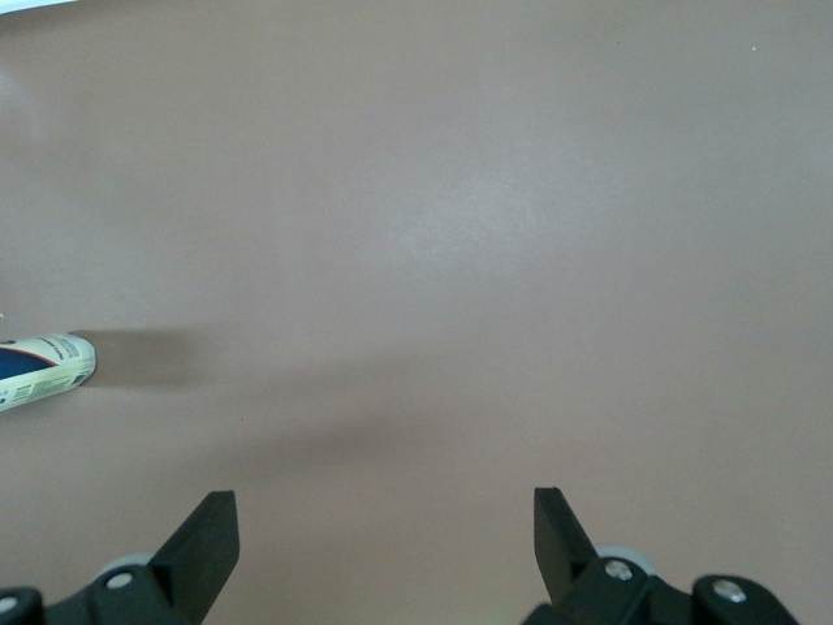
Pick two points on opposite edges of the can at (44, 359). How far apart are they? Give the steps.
Actual size ≈ 7.0 cm
Endpoints: (41, 336), (49, 394)
Size in the image = √((49 − 41)² + (394 − 336)²) = 59 px
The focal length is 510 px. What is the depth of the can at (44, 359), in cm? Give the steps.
Distance = focal length × actual size / size in the image = 510 × 7.0 / 59 = 60.5 cm
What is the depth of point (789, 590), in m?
0.70
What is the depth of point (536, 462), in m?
0.68
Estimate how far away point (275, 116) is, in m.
0.64
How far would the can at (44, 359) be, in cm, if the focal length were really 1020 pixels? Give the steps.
Distance = focal length × actual size / size in the image = 1020 × 7.0 / 59 = 121.0 cm
